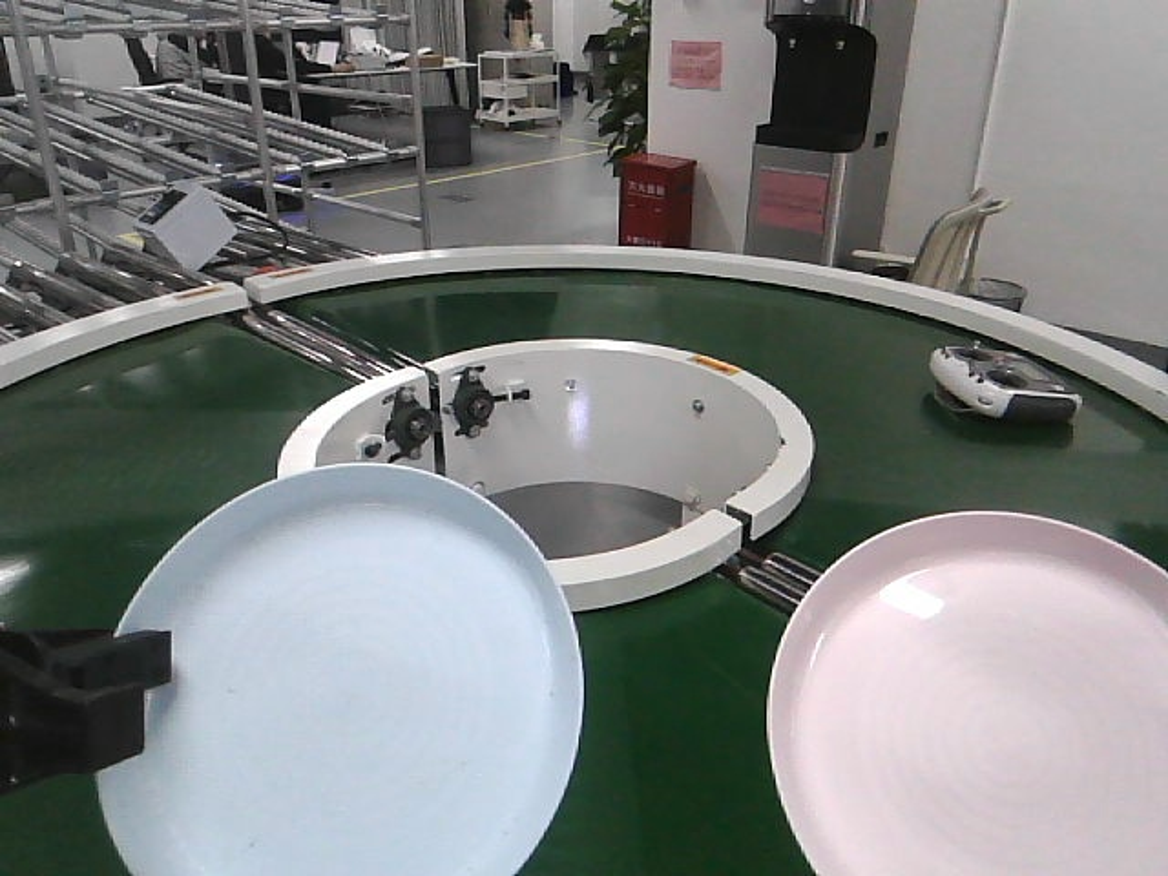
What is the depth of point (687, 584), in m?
0.859
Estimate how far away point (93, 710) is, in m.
0.247
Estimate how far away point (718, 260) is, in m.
1.765
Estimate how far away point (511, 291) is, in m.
1.806
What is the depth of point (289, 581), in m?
0.379
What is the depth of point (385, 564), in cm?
38.2
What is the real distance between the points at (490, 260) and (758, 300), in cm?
53.8
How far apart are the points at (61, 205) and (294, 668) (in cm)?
210.1
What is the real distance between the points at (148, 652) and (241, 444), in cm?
85.9
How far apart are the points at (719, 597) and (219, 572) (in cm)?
56.3
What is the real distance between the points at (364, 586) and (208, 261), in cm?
185.0
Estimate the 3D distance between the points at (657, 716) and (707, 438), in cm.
62.5
